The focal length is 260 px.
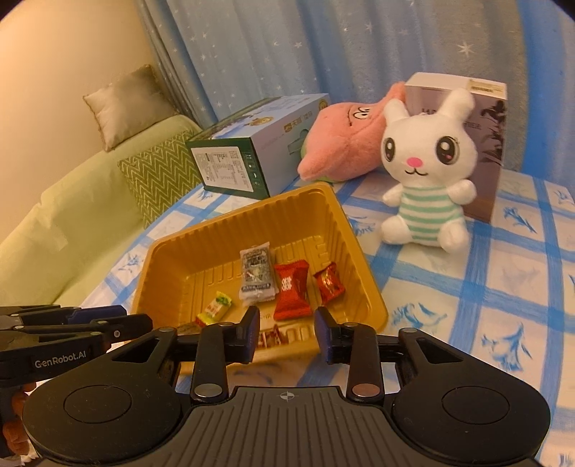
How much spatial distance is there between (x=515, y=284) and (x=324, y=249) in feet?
0.826

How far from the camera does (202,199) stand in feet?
1.853

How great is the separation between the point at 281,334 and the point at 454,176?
0.251 m

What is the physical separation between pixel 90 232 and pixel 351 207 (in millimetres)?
1286

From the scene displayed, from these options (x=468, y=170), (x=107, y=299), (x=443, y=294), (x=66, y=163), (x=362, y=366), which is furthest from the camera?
(x=66, y=163)

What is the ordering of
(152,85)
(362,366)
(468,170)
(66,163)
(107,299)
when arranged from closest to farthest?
(362,366)
(468,170)
(107,299)
(66,163)
(152,85)

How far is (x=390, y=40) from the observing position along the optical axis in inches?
16.99

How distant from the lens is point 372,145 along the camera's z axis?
37.8 centimetres

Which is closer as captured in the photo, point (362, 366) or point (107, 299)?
point (362, 366)

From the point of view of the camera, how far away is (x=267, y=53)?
2.171ft

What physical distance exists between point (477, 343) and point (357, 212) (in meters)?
0.257

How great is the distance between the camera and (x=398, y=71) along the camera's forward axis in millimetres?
478

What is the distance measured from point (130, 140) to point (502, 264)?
1484mm

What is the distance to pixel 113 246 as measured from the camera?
3.945 feet

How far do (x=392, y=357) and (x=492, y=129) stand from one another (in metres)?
0.305

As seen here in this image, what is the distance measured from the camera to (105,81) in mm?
1070

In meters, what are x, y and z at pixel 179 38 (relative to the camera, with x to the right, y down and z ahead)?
(-0.529, -1.032, 0.937)

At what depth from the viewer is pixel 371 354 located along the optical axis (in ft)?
0.243

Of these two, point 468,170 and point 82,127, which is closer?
point 468,170

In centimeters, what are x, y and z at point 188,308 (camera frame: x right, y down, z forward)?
(-13.5, 8.3, 34.7)

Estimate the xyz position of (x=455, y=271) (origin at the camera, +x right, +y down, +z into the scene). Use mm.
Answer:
(199, 27, 272)

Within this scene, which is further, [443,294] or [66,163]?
[66,163]

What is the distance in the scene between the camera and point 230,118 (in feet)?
1.816
